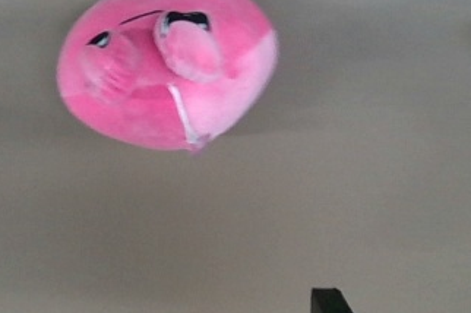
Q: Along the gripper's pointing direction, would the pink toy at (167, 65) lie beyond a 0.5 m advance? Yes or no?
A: No.
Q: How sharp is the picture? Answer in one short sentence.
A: It is somewhat soft and grainy, with little fine detail.
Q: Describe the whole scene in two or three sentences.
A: A rounded pink plush toy with black and white markings on it rests near the top left of a plain grey-beige surface. The rest of the surface is bare, apart from a small black shape poking in at the bottom edge, which is probably part of the gripper.
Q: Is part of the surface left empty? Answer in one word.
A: Yes
